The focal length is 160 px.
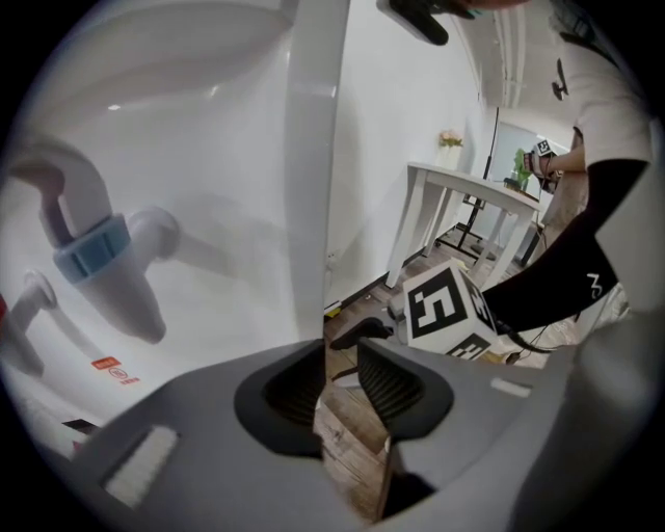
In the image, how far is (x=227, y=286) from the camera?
88mm

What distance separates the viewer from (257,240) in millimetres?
75

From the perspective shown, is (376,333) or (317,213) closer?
(317,213)

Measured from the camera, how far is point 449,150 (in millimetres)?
733

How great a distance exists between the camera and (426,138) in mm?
608

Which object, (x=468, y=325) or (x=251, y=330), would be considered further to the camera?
(x=251, y=330)

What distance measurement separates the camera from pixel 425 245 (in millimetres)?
1422

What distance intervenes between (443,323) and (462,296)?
24mm

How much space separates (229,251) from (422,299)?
0.481 feet

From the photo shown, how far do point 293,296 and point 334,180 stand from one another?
40.5 cm

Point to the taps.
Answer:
(113, 260)

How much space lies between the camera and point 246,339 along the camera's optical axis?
0.382ft

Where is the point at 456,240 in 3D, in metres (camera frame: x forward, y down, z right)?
(1.949, -0.356, 1.815)

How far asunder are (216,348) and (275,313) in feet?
0.203

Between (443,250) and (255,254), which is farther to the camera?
(443,250)

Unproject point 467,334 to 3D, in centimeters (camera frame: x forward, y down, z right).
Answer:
(7.5, 4.4, 8.3)

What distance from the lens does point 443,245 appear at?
167.8 centimetres

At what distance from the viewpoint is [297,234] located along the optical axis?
76mm
